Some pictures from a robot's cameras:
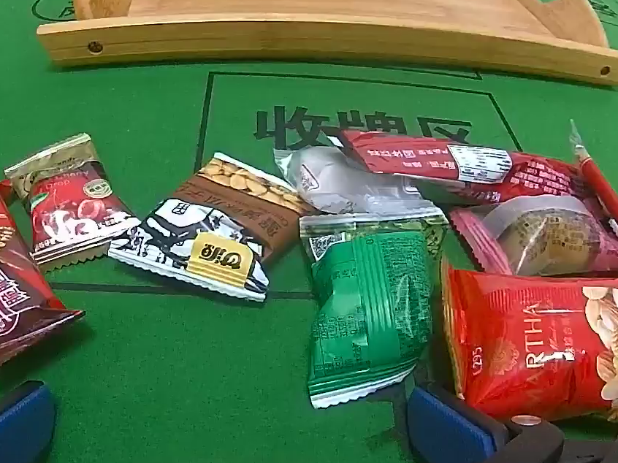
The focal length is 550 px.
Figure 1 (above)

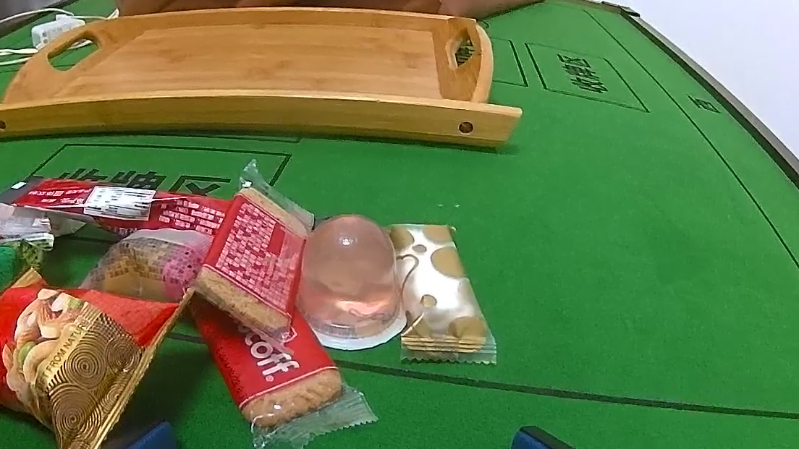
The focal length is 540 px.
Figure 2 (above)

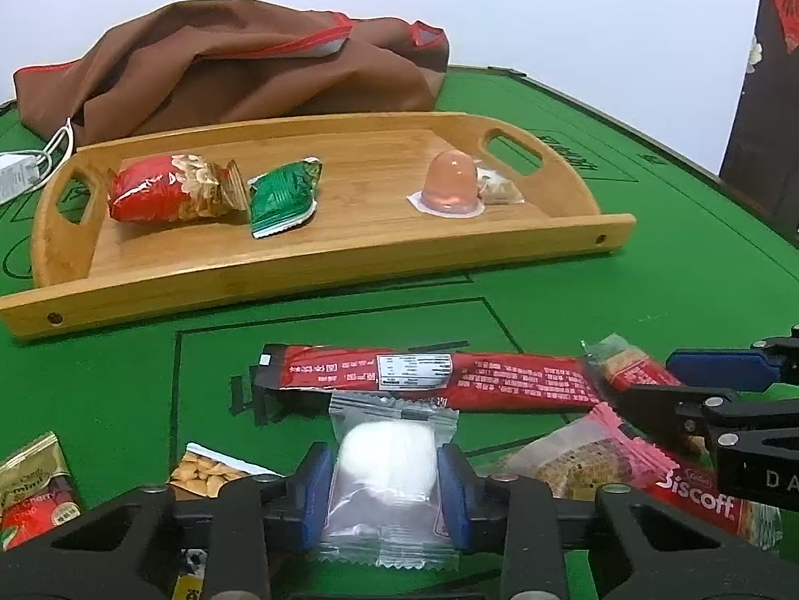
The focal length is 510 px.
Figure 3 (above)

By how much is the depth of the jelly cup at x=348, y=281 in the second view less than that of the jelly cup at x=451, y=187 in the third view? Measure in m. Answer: 0.139
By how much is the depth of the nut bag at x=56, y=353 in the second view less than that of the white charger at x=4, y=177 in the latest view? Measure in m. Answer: 0.204
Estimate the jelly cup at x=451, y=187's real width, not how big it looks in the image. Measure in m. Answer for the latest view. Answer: 0.037
